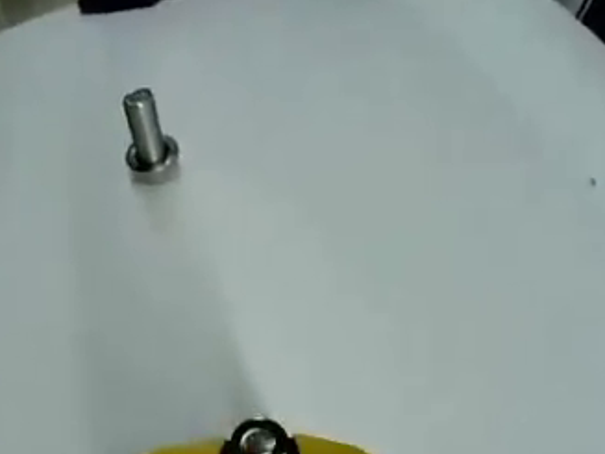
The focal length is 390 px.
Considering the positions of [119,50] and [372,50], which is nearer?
[119,50]

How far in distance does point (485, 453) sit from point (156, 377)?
0.197 metres

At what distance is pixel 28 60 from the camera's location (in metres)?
0.327

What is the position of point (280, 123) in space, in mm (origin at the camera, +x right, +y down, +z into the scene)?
(-16, -81, 297)

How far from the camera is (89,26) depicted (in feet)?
1.201

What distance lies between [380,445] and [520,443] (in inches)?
3.94

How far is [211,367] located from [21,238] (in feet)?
0.525

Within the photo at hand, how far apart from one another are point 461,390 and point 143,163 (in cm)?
24.5

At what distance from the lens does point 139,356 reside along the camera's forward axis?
0.622 ft

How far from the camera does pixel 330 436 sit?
0.183 m

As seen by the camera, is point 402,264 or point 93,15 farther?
point 93,15

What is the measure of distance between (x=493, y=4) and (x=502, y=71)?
0.275m

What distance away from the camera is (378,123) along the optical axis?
31.4 centimetres

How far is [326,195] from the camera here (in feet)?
0.869

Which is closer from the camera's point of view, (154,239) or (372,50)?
(154,239)

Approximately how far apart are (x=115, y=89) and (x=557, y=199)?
40.9 centimetres

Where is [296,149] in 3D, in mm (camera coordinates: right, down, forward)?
(-3, -57, 284)

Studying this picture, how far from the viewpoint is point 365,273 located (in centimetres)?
23.7

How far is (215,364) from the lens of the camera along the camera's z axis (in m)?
0.195

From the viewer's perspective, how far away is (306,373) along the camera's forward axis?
0.200 metres

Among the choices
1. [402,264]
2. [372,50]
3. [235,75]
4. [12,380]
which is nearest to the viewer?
[12,380]

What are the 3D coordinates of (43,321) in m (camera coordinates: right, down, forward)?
(-0.152, 0.054, 0.189)

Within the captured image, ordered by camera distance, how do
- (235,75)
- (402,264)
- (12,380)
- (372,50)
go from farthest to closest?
1. (372,50)
2. (235,75)
3. (402,264)
4. (12,380)
